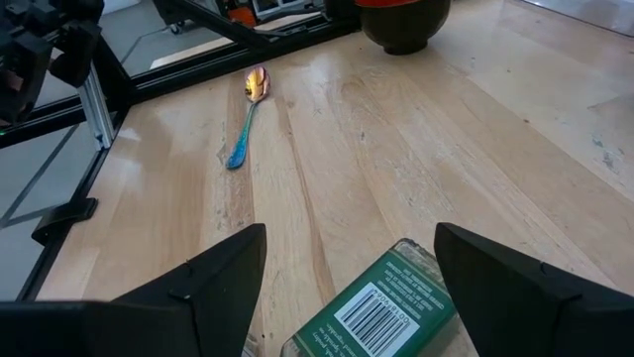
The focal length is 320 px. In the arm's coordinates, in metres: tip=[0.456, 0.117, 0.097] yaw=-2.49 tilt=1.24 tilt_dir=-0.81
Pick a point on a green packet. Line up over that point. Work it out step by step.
Green packet: pixel (386, 318)
Spot straight below the gripper: (374, 305)
Gap right in the picture ≈ 0.005 m
Gap up in the picture ≈ -0.006 m
Picture right, in the arm's axes = (cos(yaw), sin(yaw)) = (cos(-2.49), sin(-2.49)) = (-0.795, -0.606)
Picture up, in the arm's axes = (-sin(yaw), cos(yaw)) = (0.606, -0.795)
Move = gap right · picture right + gap up · picture up = 0.005 · (-0.795, -0.606) + (-0.006) · (0.606, -0.795) = (-0.008, 0.002) m
New position = tip + move = (0.456, 0.117) + (-0.008, 0.002) = (0.448, 0.119) m
Distance to move = √((-0.008)² + 0.002²) = 0.008 m
Already lined up (within 0.02 m)? 0.008 < 0.02, so yes
